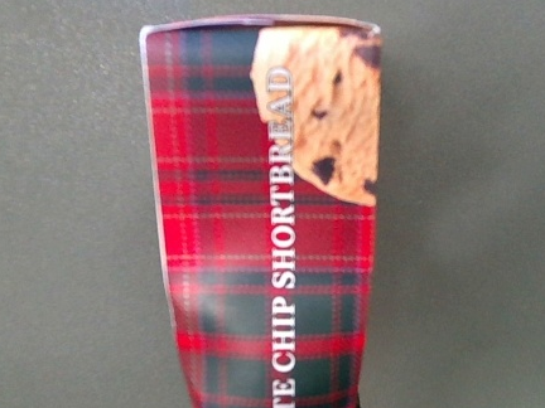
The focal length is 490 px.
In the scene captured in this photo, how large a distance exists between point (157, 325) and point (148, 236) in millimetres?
35

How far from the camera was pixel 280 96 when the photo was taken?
0.09 meters

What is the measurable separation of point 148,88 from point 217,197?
0.073 ft

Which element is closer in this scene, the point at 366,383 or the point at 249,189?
the point at 249,189

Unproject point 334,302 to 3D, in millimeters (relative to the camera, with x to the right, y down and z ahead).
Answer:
(12, 19, 91)

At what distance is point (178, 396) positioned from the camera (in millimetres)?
194

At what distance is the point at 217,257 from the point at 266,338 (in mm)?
18

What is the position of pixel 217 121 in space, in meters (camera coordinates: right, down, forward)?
(-0.009, -0.014, 0.088)

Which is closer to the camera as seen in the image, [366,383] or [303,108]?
[303,108]

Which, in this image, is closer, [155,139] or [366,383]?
[155,139]

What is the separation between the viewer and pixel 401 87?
6.36 inches

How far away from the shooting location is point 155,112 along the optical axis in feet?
0.29

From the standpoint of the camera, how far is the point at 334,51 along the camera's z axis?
8.3 cm

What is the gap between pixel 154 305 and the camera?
0.18 m

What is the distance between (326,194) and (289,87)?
0.02m

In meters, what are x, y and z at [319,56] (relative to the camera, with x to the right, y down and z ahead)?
(0.008, -0.025, 0.083)

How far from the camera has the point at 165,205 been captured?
9.2 centimetres

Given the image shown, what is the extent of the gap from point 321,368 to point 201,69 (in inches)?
2.34

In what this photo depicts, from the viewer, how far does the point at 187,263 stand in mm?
93

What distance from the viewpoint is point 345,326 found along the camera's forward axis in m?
0.09
